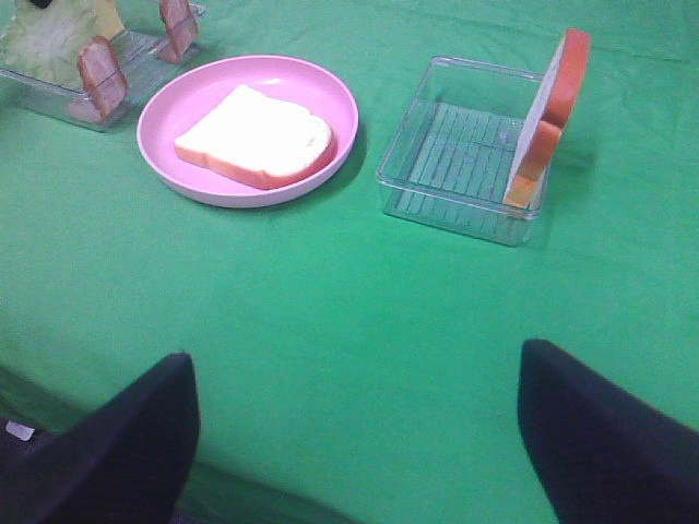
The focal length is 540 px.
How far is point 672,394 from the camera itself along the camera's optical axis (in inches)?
14.52

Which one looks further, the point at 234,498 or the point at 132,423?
the point at 234,498

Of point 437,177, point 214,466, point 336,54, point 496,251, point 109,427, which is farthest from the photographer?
point 336,54

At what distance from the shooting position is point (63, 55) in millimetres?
576

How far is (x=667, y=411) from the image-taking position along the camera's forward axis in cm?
36.1

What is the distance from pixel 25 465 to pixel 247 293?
13.72 inches

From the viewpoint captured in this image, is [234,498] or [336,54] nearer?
[234,498]

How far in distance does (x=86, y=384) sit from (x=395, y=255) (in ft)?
0.803

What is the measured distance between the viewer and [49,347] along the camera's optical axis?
39.6cm

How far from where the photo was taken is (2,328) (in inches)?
15.99

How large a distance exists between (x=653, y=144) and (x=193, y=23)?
19.68 inches

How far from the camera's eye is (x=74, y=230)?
46.4cm

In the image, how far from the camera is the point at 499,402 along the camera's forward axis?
14.41 inches

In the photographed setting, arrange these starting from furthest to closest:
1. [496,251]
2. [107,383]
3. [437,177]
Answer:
[437,177], [496,251], [107,383]

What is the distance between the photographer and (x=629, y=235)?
460 mm

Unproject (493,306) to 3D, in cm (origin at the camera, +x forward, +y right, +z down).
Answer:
(41.4, 10.9, 4.8)

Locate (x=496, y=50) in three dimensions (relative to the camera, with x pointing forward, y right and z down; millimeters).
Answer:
(642, 172, -225)

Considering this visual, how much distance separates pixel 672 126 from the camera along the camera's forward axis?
1.812ft

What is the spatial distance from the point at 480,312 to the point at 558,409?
316 mm

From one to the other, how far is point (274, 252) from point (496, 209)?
0.594 feet

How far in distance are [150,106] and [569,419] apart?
1.664 feet

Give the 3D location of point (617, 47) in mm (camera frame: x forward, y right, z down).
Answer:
(645, 314, -229)
